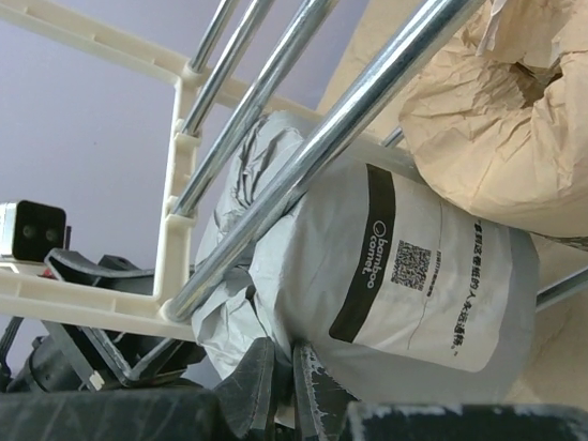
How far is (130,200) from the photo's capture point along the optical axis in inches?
22.98

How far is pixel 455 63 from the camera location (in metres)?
0.155

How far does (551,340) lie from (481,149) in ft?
0.524

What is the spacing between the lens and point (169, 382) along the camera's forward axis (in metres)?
0.300

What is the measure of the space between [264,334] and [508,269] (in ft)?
0.311

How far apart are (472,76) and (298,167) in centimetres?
6.7

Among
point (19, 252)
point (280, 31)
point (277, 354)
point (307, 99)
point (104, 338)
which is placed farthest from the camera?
point (307, 99)

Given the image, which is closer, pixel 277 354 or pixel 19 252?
pixel 277 354

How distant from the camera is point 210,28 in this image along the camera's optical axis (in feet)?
0.917

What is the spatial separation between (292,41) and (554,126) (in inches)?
3.53

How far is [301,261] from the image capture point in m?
0.140

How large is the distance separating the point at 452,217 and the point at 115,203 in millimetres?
502

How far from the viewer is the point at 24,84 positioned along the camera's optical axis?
483 mm

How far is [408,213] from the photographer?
154 millimetres

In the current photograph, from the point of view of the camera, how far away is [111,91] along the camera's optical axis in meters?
0.512

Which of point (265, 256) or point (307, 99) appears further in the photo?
point (307, 99)

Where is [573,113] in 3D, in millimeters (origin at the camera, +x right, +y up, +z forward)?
(61, 23, 102)

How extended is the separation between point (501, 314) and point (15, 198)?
54.9 centimetres

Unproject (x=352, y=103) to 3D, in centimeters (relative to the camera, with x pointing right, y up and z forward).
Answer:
(1.4, 2.8, 11.1)

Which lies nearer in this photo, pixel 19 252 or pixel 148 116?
pixel 19 252

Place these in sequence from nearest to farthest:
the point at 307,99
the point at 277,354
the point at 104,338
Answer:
the point at 277,354 → the point at 104,338 → the point at 307,99

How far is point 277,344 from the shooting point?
0.138m

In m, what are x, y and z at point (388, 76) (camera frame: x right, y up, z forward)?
(0.021, 0.032, 0.103)
